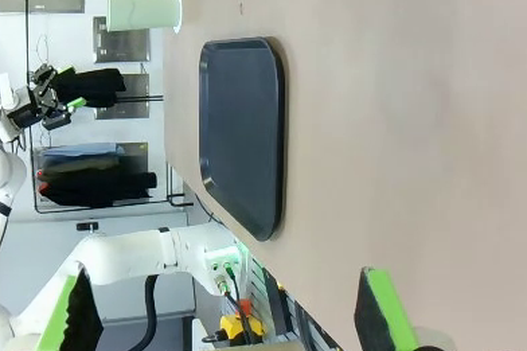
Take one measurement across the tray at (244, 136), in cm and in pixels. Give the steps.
Actual span ≈ 26.7 cm
Edge pixels: (242, 38), (242, 226)
Span in the image = 226 - 38 = 188 px
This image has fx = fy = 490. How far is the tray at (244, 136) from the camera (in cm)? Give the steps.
Depth = focal length · actual span / span in the image = 490 · 26.7 / 188 = 69.6 cm
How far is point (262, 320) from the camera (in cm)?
105.6
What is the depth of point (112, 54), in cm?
434.4
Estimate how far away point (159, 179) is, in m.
4.601
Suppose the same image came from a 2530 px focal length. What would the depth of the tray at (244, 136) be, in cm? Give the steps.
Depth = focal length · actual span / span in the image = 2530 · 26.7 / 188 = 359.3 cm
